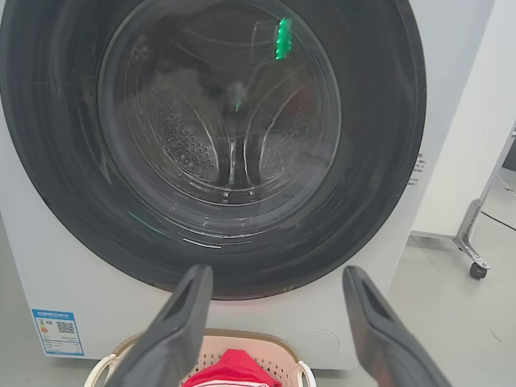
The real-world width of the perforated steel drum is close to 12 inches.
From the look of it, the perforated steel drum is 18 inches from the camera.
